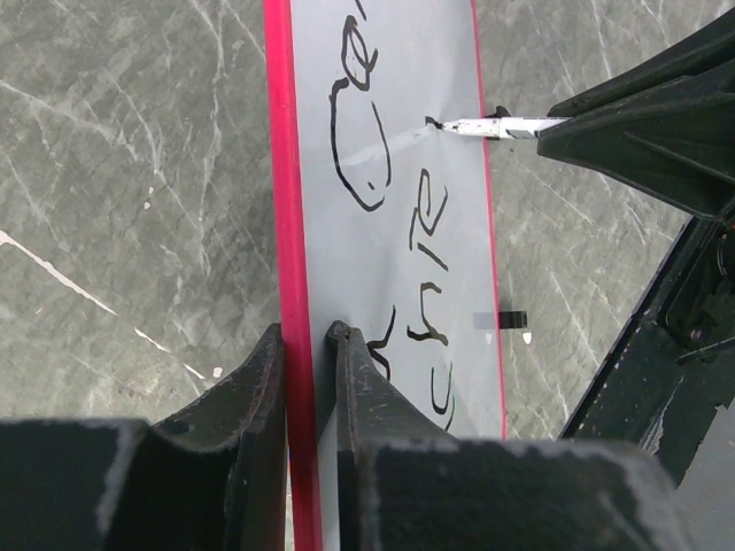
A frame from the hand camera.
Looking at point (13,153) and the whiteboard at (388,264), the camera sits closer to the whiteboard at (388,264).
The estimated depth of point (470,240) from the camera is 309 millimetres.
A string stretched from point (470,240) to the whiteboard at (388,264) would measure 137 millimetres.
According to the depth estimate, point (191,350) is 328 millimetres from the camera.
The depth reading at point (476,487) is 33 millimetres.
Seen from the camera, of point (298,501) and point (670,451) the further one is point (670,451).
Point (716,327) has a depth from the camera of 460 millimetres.
